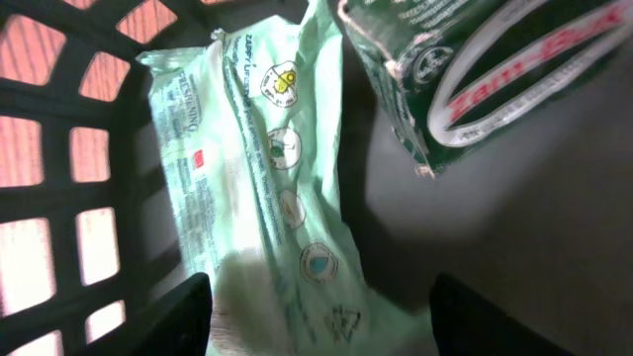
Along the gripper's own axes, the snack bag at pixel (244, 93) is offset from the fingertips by 2.0 cm left, 5.4 cm up and 1.9 cm forward.
